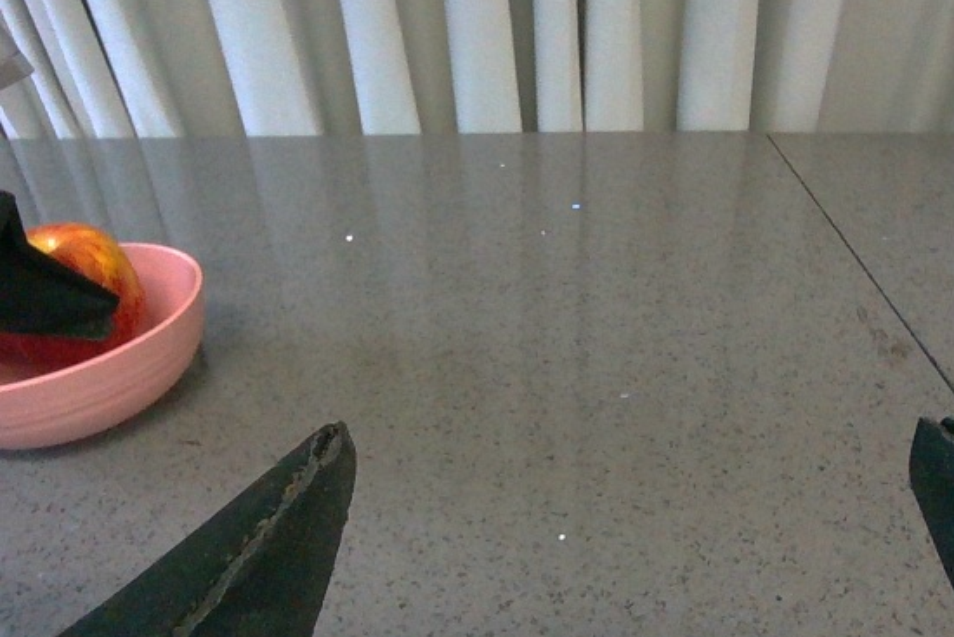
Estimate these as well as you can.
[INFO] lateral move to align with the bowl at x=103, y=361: Left 20cm.
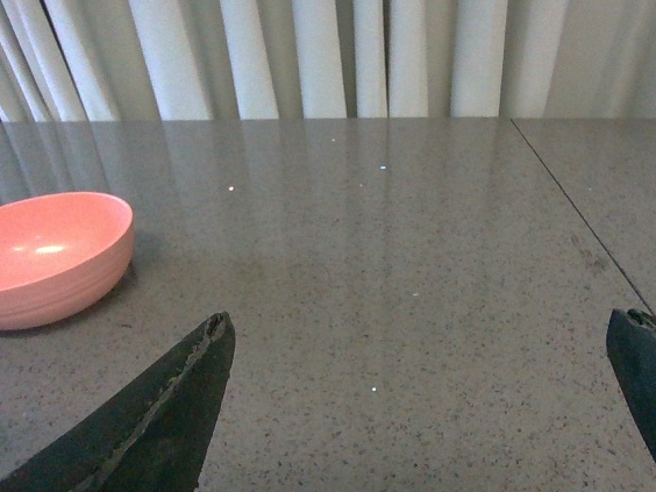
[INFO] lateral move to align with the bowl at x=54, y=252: Left 27cm.
